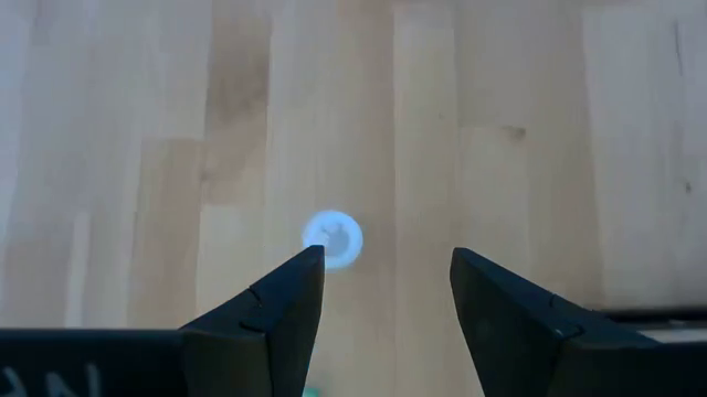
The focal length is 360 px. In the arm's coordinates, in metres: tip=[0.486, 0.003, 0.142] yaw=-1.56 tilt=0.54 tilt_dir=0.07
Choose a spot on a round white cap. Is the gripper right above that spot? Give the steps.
Round white cap: at (333, 239)
Where the gripper would land: (379, 268)
Offset right in the picture ≈ -0.032 m
Offset up in the picture ≈ 0.020 m
Picture right, in the arm's axes = (cos(yaw), sin(yaw)) = (cos(-1.56), sin(-1.56)) = (0.011, -1.000)
Picture up, in the arm's axes = (-sin(yaw), cos(yaw)) = (1.000, 0.011)
Move = offset right · picture right + offset up · picture up = -0.032 · (0.011, -1.000) + 0.020 · (1.000, 0.011) = (0.020, 0.032) m
Target = tip + move = (0.486, 0.003) + (0.020, 0.032) = (0.506, 0.035) m
Distance to move = √(0.020² + 0.032²) = 0.038 m
Lined up (within 0.02 m)? 0.038 ≥ 0.02, so no
